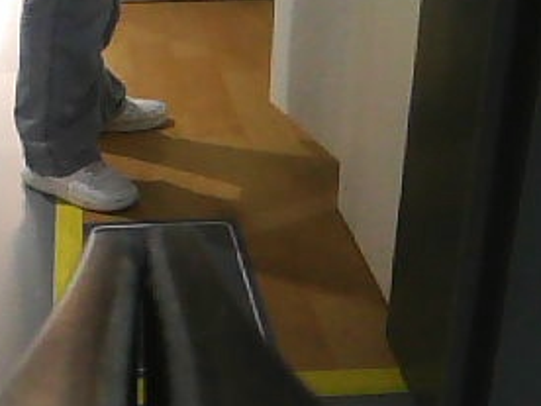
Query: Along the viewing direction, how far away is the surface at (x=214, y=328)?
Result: 9.3cm
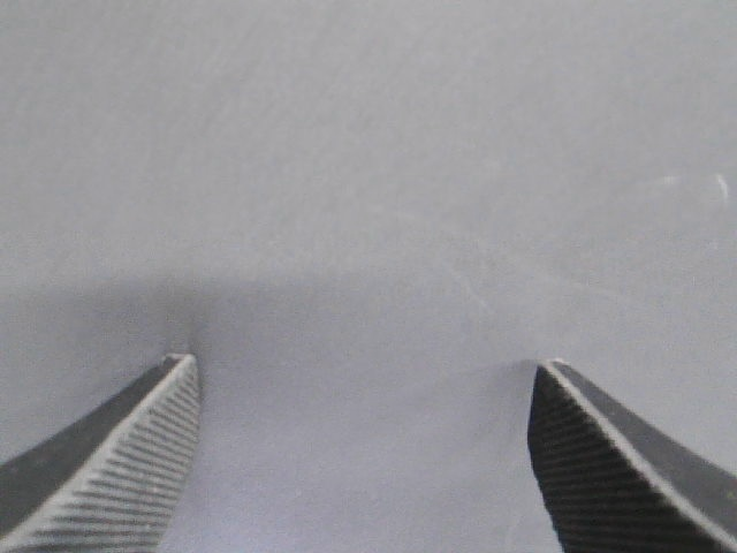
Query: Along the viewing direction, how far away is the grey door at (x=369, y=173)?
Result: 10.8cm
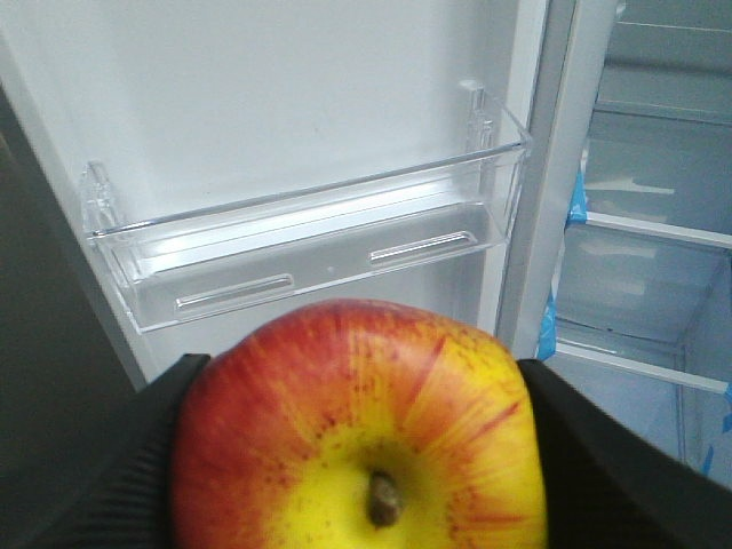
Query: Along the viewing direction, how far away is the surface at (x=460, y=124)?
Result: 40.2cm
